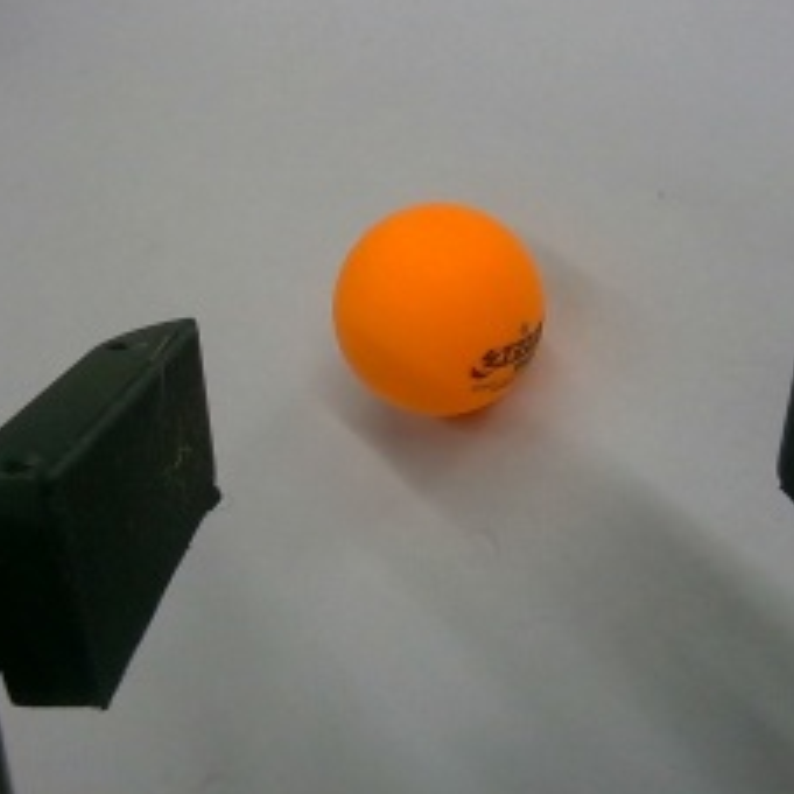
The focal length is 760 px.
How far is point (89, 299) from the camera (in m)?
0.197
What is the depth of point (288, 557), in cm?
14.6
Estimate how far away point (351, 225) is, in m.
0.188
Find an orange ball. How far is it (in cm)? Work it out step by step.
Location: (435, 306)
Endpoints: (365, 383), (513, 234)
Apparent size = √((513 - 365)² + (383 - 234)²) = 210 px
Actual size ≈ 3.7 cm
Depth = focal length · actual size / apparent size = 760 · 3.7 / 210 = 13.4 cm
